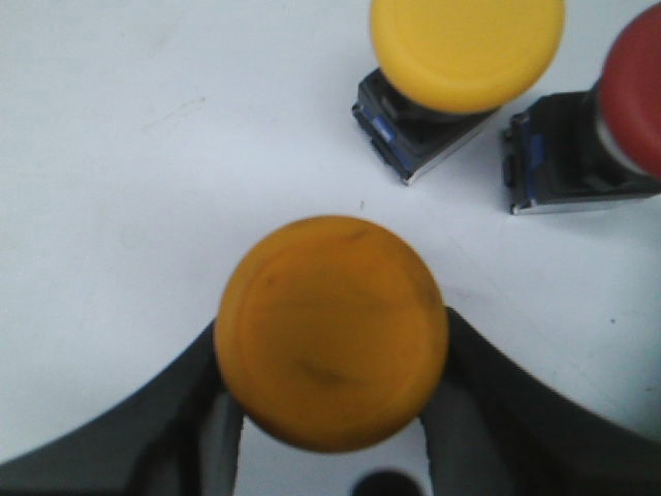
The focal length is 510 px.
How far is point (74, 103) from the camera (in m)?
0.183
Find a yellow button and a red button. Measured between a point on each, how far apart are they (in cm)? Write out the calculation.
Yellow button: at (460, 56), depth ≈ 9.9 cm
Red button: at (630, 87), depth ≈ 9.7 cm
Offset in the image plane ≈ 3.2 cm
Depth offset = 9.9 − 9.7 = 0.2 cm
Distance = √(offset in the image plane² + depth offset²) = √(3.2² + 0.2²) = 3.2 cm
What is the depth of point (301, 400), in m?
0.086
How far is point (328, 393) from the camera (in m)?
0.086
